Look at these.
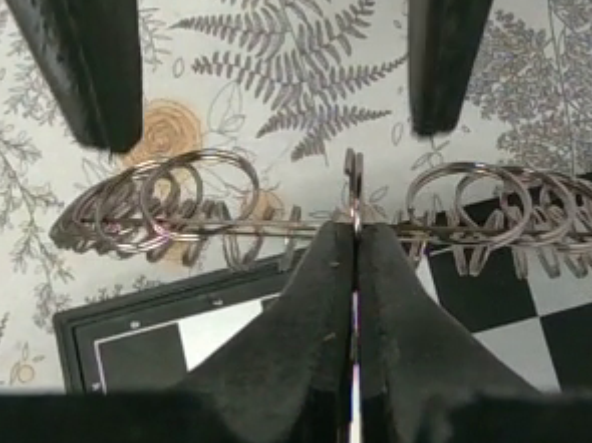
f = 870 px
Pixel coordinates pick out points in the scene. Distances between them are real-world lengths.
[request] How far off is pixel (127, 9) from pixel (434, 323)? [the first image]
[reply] roughly 0.064 m
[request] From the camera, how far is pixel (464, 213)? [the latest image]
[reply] roughly 0.373 m
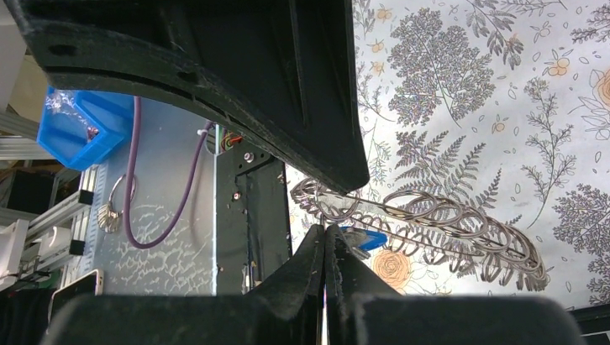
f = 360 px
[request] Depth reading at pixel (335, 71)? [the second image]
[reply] roughly 0.145 m
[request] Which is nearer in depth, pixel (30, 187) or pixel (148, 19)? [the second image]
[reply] pixel (148, 19)
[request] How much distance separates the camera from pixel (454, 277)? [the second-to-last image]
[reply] roughly 0.357 m
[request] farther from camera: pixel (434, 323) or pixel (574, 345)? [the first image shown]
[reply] pixel (574, 345)
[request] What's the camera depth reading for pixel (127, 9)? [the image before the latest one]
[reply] roughly 0.126 m
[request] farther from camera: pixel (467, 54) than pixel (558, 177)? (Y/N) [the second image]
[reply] Y
